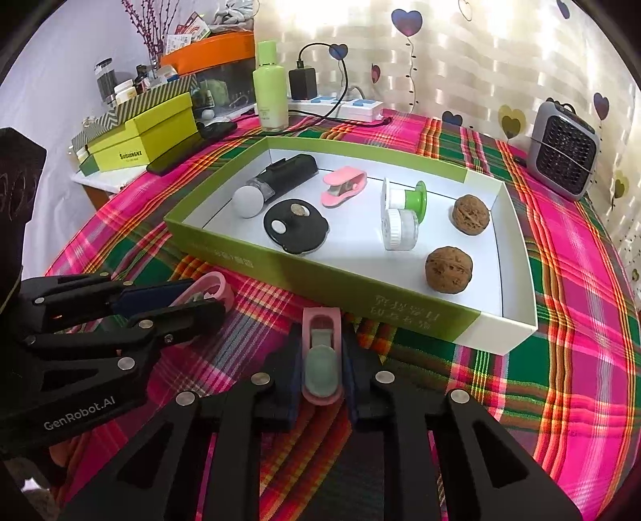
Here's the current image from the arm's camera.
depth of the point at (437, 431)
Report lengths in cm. 6.2 cm
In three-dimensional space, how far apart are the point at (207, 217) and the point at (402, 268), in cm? 16.1 cm
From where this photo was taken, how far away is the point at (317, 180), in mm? 226 mm
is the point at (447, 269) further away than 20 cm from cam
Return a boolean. False
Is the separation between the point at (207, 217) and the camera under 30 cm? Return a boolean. True
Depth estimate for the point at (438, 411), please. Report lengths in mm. 63 mm
